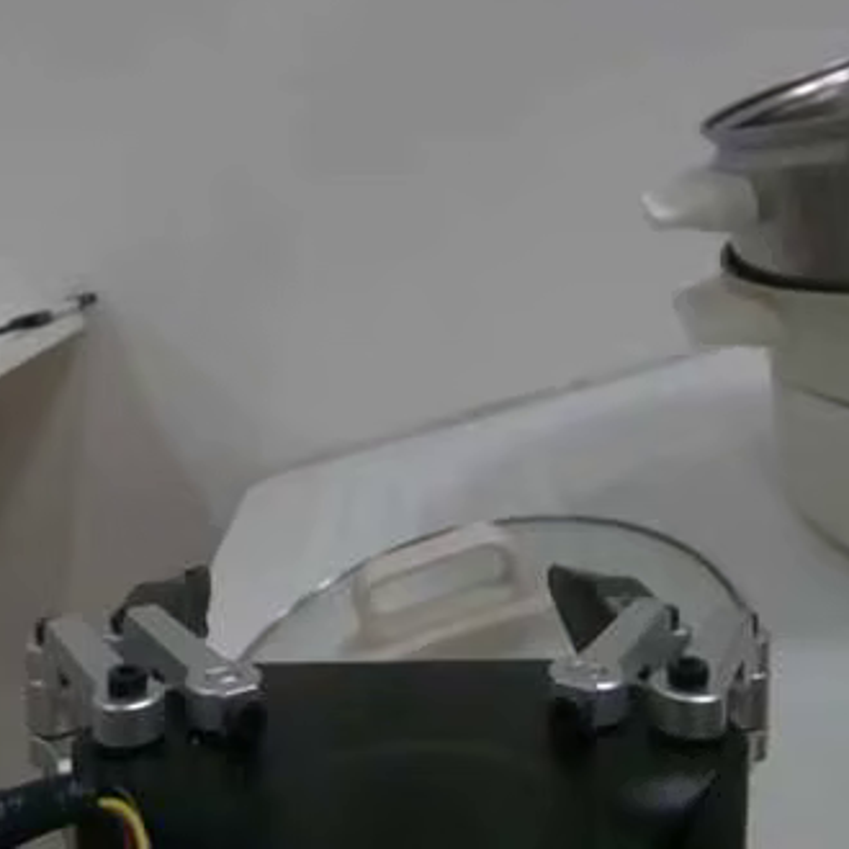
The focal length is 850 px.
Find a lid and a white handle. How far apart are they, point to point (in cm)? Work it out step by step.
Lid: at (446, 598), depth: about 44.7 cm
White handle: at (703, 201), depth: about 39.9 cm
Offset in the image plane: about 23.0 cm
Depth offset = 44.7 - 39.9 = 4.8 cm
Total distance = sqrt(offset in the image plane^2 + depth offset^2) = sqrt(23.0^2 + 4.8^2) = 23.5 cm
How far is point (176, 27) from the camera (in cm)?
71.2
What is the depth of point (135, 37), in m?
0.718
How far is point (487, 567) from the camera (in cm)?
46.3
